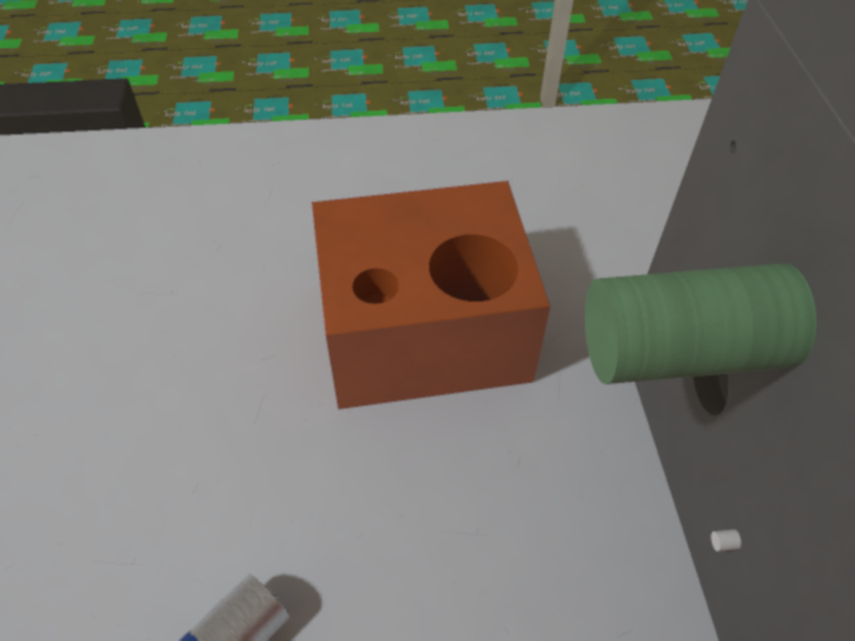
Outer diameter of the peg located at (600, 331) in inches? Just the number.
1.4

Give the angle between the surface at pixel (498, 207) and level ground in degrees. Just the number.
0

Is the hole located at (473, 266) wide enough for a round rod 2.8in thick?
no

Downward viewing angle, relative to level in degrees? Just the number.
53

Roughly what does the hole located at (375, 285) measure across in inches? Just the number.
0.9

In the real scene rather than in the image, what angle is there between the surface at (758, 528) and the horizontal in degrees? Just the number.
90

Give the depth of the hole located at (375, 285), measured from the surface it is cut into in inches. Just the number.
0.8

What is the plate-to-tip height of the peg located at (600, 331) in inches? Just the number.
2.5

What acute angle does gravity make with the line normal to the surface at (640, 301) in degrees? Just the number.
6

